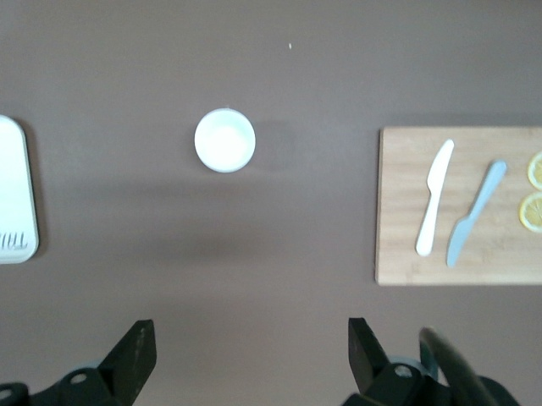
**Question:** Give the lateral move that would center the gripper on the cup located at (224, 140). Answer in a sentence.
**Answer:** Taken left-right from the claw, the cup located at (224, 140) is located 49 millimeters to the left.

**Question:** Along the gripper's pointing direction, how far is the fingertip plane from the cup located at (224, 140)? Answer in a sentence.
**Answer:** For the fingertips to be even with the cup located at (224, 140), the arm must advance 276 millimeters.

